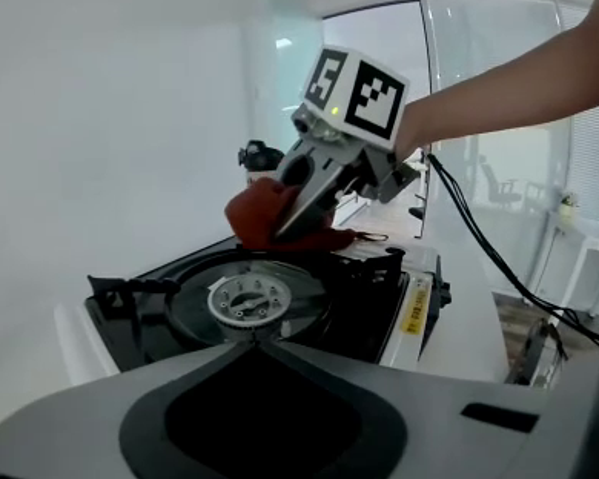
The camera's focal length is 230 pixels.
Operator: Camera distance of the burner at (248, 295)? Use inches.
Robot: 7.8 in
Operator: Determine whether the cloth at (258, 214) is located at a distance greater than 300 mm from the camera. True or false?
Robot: false
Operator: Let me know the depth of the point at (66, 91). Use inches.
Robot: 17.3 in
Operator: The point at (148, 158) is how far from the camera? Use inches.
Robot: 30.6 in
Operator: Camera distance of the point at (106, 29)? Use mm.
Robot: 471 mm
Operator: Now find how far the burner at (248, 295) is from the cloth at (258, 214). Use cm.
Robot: 7.8 cm
